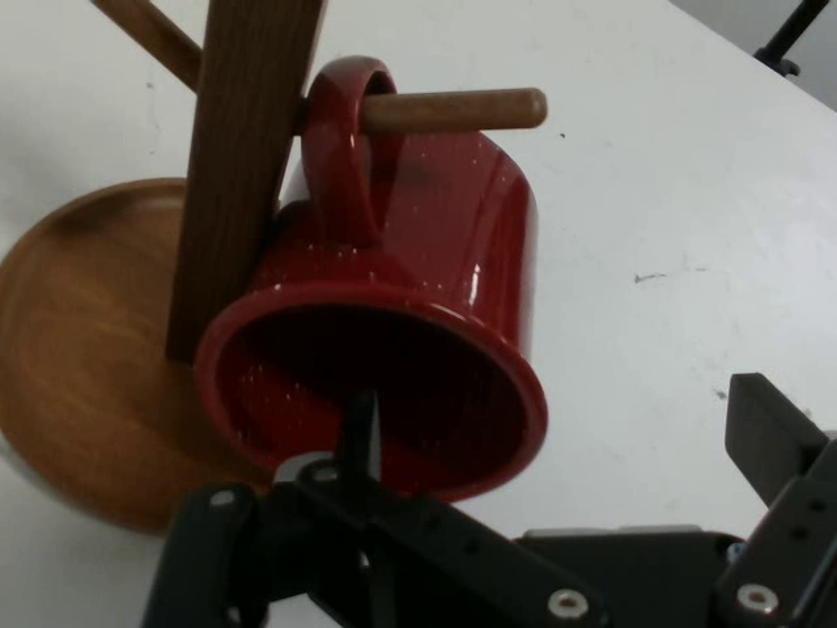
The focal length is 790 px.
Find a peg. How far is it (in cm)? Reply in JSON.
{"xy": [458, 107], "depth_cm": 18.6}
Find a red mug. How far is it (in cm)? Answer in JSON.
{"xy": [432, 275], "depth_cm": 19.9}
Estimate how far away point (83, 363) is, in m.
0.278
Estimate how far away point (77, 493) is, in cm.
25.6
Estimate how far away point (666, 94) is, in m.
0.522
